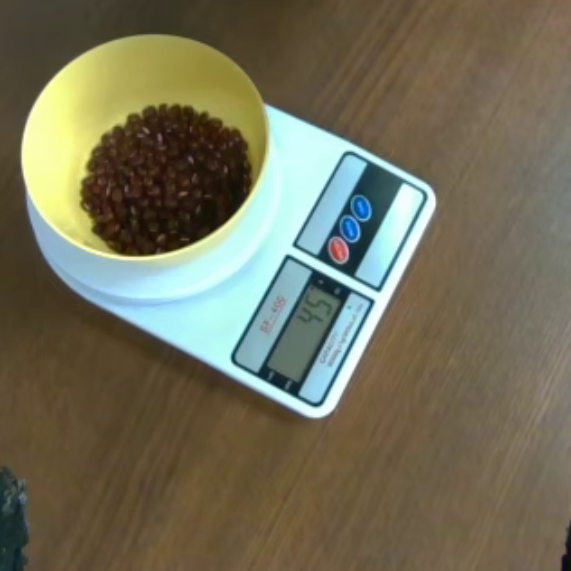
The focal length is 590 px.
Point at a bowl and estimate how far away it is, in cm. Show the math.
Position in the image: (147, 69)
Edges: (22, 151), (266, 151)
Size in the image = 266 - 22 = 244 px
Real size ≈ 11.8 cm
Depth = focal length · real size / size in the image = 590 · 11.8 / 244 = 28.5 cm
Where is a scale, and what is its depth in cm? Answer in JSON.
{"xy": [271, 306], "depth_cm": 32.4}
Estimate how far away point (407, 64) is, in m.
0.385
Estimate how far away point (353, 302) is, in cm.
32.9
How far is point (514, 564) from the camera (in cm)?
31.0
